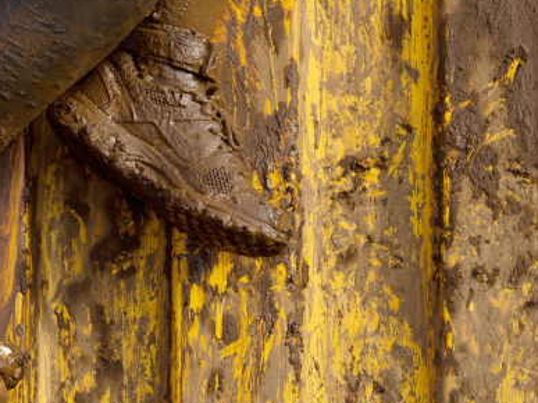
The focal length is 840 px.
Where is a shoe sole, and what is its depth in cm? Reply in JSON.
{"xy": [157, 182], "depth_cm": 82.7}
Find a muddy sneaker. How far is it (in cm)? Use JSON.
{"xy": [171, 139], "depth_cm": 83.8}
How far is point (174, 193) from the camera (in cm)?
82.1
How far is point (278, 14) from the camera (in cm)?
90.6
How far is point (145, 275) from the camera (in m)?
0.938
